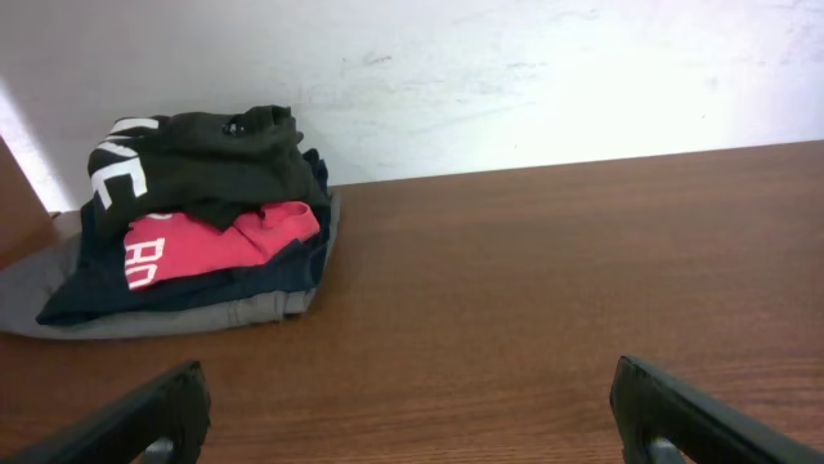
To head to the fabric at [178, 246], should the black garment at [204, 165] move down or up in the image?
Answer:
down
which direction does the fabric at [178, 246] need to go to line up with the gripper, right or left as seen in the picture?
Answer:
right
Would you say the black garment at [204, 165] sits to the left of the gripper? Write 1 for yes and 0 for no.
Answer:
1
